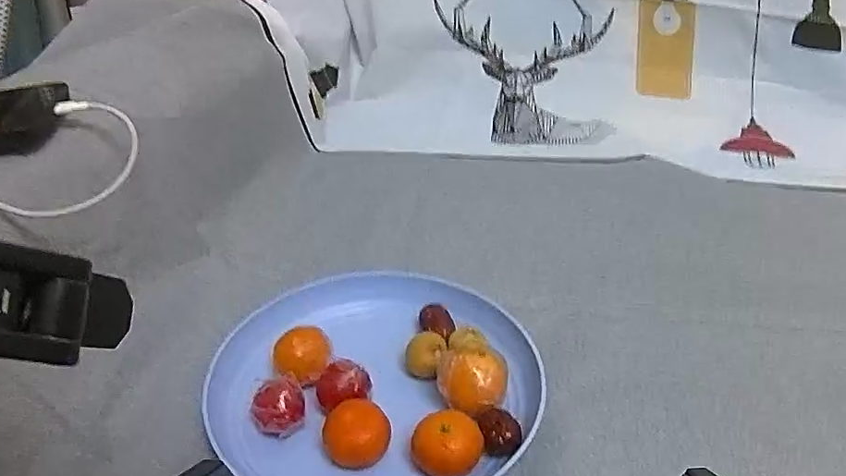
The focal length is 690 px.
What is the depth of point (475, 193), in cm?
60.3
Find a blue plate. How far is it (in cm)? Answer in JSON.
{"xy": [367, 311], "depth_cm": 46.7}
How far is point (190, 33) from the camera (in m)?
0.52
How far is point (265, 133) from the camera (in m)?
0.59
